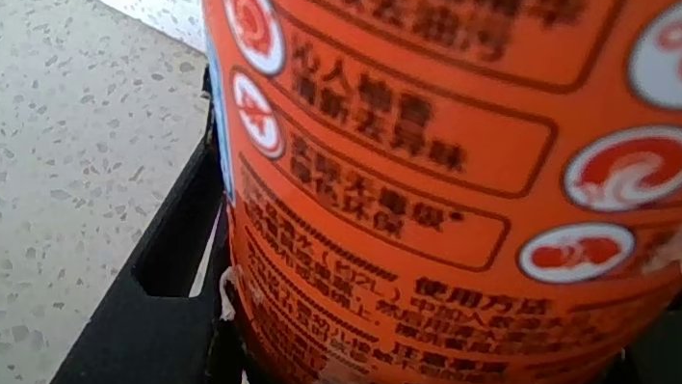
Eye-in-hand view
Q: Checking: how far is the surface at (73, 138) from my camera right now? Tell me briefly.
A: Looks like 21.4 cm.
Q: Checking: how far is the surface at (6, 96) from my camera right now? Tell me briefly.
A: Looks like 22.4 cm.
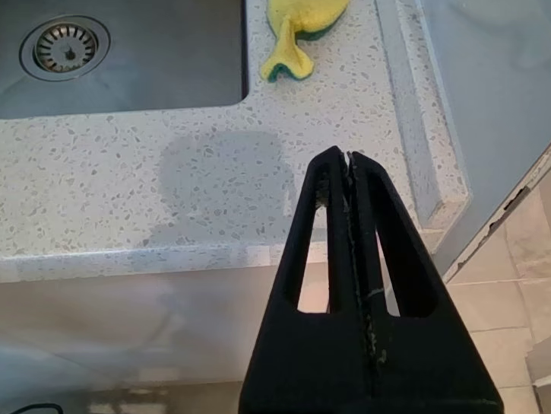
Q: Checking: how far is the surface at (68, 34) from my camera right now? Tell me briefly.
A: Looks like 65.7 cm.
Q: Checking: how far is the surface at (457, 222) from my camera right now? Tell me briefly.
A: Looks like 27.6 cm.
